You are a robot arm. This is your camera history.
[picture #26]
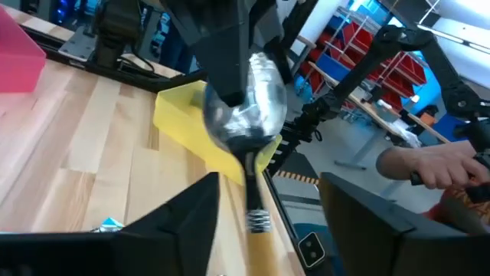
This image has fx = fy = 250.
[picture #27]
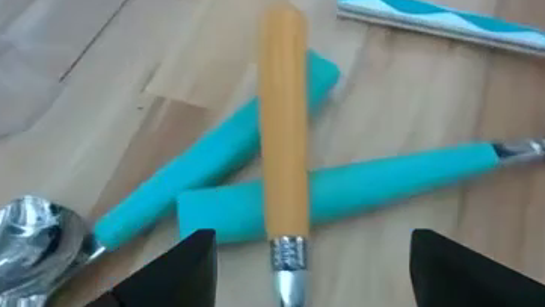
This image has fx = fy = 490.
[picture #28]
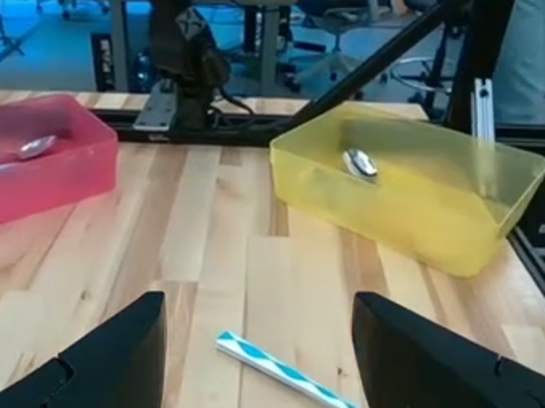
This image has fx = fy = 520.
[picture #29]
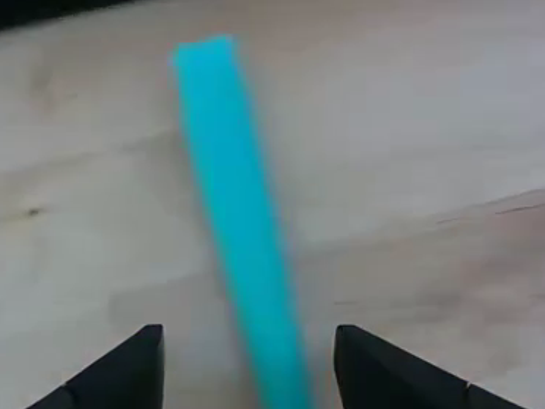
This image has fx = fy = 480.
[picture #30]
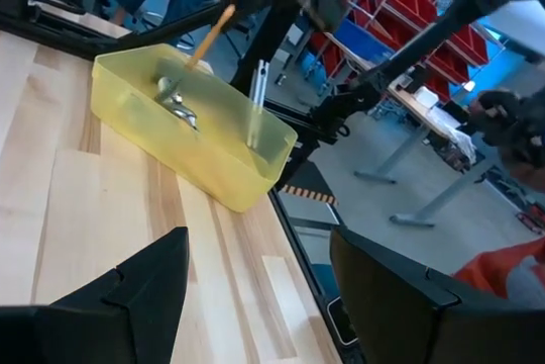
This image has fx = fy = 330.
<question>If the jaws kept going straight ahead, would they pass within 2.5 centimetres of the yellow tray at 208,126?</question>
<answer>No.</answer>
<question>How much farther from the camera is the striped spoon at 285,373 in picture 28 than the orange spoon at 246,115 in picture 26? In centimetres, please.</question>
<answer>26.6 centimetres.</answer>
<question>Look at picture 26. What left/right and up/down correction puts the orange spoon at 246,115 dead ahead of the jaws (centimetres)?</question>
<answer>Left: 1.1 centimetres / up: 2.5 centimetres.</answer>
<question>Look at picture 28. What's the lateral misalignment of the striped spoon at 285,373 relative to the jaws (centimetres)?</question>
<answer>Right: 4.3 centimetres.</answer>
